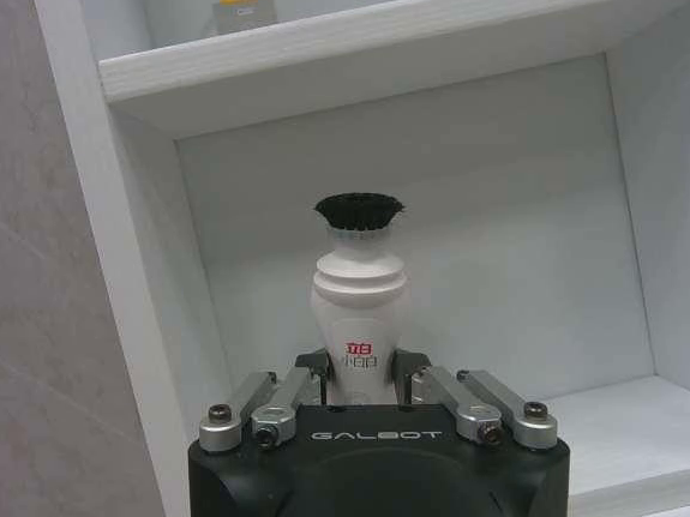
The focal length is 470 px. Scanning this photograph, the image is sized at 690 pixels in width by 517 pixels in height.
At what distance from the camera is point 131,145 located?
0.20 m

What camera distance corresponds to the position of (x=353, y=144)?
11.23 inches

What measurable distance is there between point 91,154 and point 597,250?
0.948 feet

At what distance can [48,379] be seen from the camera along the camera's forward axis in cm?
28.8

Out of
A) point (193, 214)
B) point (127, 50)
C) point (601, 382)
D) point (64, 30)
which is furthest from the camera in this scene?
point (601, 382)

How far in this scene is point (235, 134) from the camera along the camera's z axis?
0.921 ft

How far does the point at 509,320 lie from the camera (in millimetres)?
304

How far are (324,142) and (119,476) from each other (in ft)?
0.80

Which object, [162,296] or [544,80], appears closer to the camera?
[162,296]

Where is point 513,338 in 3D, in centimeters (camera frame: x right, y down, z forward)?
(10.7, 5.1, 30.4)

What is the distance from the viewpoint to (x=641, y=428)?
25.5 cm

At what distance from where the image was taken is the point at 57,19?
17.7cm

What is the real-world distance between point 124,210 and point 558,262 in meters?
0.25

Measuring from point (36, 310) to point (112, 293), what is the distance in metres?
0.14

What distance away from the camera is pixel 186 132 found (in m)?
0.26

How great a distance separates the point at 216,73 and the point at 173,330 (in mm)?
111

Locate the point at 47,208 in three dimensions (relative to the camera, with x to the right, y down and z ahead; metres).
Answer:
(-0.180, -0.030, 0.281)

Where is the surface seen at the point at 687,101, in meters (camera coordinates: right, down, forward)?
(0.169, -0.078, 0.235)

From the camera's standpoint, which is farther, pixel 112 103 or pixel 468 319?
pixel 468 319

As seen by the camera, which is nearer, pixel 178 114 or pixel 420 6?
pixel 420 6

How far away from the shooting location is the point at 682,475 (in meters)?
0.22

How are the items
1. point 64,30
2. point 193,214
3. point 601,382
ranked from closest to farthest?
point 64,30 < point 193,214 < point 601,382

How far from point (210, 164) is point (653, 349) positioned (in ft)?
0.99
